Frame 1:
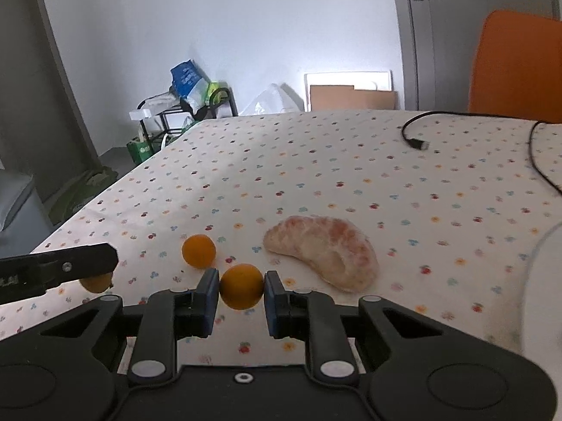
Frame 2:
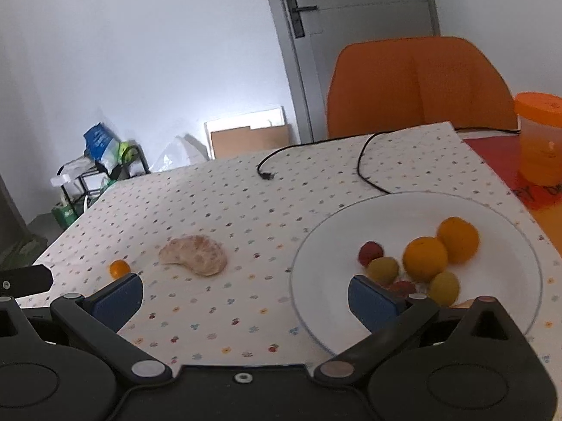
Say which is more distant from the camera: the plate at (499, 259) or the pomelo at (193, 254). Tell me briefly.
Farther: the pomelo

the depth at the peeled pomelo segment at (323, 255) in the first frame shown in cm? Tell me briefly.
Its depth is about 21.0 cm.

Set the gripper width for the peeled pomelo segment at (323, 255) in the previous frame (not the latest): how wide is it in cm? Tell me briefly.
Around 4.1 cm across.

